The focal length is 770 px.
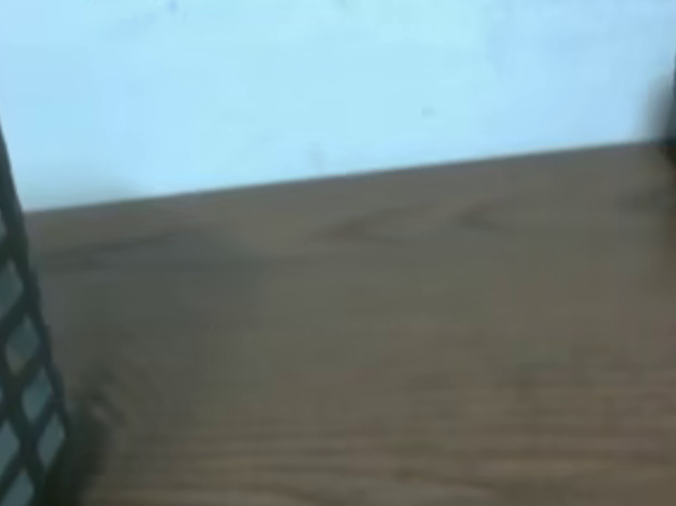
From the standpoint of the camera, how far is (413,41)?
0.568m

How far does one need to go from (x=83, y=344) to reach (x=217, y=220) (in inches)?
6.25

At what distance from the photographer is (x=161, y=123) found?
0.602 meters

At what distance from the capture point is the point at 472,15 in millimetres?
559

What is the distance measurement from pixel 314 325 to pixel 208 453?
0.105 meters

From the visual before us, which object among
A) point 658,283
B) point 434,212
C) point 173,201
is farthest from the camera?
point 173,201

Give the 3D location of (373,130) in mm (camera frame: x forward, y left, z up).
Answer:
(599, -28, 94)

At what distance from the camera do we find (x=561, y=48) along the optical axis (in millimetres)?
567

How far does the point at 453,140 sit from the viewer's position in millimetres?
601

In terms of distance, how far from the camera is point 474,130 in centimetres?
59.7

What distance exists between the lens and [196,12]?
564mm

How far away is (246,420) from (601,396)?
0.552 feet

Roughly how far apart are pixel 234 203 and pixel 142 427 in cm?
25.3

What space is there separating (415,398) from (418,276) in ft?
0.368

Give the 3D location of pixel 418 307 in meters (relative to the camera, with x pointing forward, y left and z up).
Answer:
(0.433, -0.046, -0.031)

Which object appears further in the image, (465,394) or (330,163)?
(330,163)

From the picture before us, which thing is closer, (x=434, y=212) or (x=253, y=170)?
(x=434, y=212)

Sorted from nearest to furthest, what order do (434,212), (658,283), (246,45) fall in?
(658,283), (434,212), (246,45)

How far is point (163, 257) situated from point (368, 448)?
0.812 ft

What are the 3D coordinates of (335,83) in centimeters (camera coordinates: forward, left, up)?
(58.4, 0.2, 12.7)

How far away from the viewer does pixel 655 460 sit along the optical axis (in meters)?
0.309

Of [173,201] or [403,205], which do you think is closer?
[403,205]

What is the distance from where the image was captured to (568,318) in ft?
1.324
